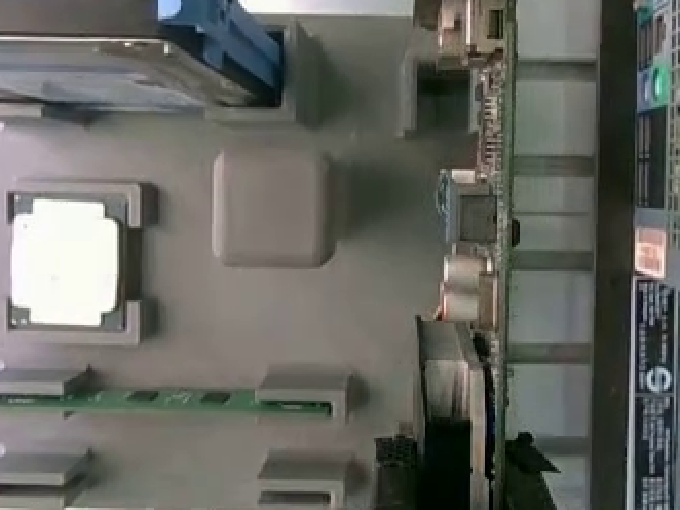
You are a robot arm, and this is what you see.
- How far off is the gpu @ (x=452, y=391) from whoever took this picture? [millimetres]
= 140
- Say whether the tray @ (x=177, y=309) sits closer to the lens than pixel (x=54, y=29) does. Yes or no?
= No
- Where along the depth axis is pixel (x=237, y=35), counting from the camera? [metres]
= 0.232
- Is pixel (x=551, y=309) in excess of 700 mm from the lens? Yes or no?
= No
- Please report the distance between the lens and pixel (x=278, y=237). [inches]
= 7.8
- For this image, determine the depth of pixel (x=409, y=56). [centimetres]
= 29.1
